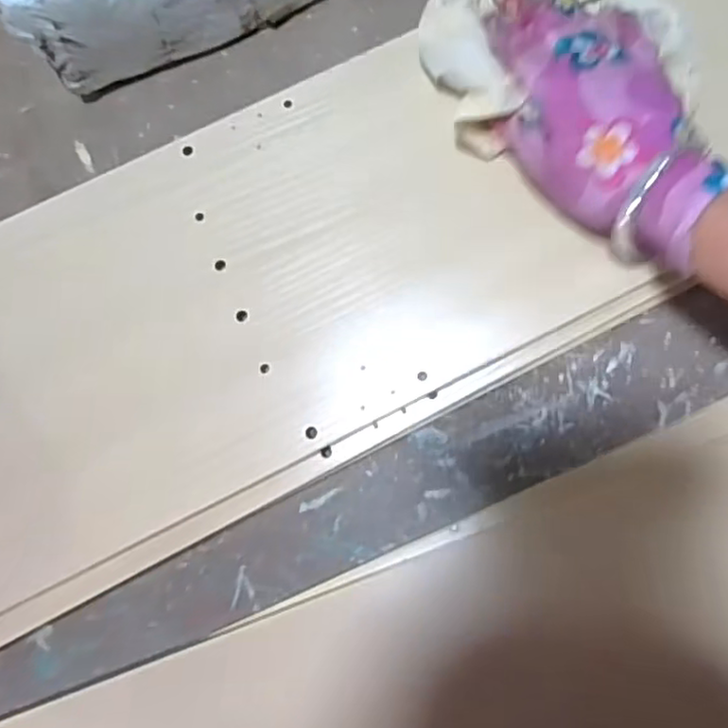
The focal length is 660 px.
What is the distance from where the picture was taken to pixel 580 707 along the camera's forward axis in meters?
0.326

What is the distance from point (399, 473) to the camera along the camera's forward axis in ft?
1.286

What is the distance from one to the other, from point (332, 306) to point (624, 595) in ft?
0.678

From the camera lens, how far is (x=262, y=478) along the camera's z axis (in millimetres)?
359

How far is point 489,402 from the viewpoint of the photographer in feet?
1.272

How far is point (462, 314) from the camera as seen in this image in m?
0.359

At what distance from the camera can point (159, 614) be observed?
40.0 cm

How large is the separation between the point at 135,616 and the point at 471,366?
232mm

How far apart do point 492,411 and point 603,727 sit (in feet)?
0.518

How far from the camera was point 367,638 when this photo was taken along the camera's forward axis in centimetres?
35.7

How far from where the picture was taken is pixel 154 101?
443 mm

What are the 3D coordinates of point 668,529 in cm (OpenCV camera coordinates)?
(15.3, 8.1, 33.0)

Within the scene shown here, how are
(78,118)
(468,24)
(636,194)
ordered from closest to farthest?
(636,194)
(468,24)
(78,118)

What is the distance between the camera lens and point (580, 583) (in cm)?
33.6

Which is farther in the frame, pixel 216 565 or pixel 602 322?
pixel 216 565

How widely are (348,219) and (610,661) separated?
0.856 feet

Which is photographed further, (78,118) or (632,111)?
(78,118)

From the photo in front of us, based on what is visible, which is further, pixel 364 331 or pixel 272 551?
pixel 272 551

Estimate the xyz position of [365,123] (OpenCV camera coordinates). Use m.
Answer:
(0.001, -0.144, 0.378)

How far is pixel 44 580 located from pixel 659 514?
31.1cm

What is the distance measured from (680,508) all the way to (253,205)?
0.279 meters

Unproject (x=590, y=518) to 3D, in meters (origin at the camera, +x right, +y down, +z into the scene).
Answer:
(0.116, 0.077, 0.340)

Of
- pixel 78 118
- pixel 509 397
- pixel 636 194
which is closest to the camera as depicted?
pixel 636 194
